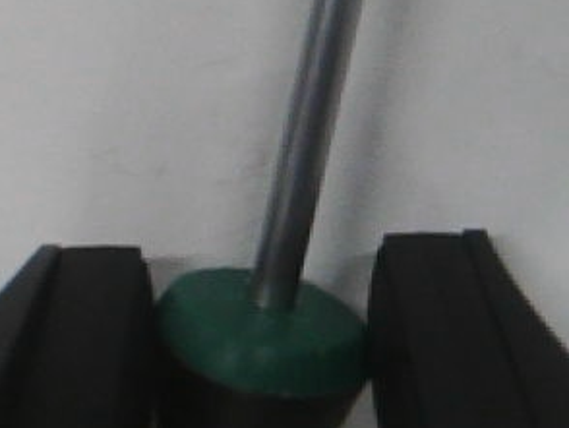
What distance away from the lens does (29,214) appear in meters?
0.12

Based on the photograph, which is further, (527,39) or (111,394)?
(527,39)

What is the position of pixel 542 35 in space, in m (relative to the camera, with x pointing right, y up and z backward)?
(0.032, 0.022, -0.116)

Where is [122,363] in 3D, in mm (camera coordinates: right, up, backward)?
(-16, -14, -96)

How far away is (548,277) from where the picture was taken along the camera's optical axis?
0.414ft

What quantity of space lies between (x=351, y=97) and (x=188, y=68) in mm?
21

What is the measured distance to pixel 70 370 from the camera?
0.307 ft

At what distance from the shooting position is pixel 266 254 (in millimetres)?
112

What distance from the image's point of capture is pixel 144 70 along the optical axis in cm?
12.0

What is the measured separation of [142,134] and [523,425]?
0.201 ft

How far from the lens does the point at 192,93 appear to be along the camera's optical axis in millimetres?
122

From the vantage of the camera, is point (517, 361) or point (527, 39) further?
point (527, 39)

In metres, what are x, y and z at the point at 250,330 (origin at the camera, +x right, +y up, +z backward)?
(-0.004, -0.013, -0.109)

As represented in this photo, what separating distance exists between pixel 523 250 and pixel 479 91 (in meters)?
0.02

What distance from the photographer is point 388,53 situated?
119mm

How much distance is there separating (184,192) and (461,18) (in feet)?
0.14

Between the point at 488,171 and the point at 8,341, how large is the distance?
62 mm

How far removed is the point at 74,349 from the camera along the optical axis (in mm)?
96

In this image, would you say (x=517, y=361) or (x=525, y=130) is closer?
(x=517, y=361)

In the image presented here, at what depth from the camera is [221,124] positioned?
0.404 feet
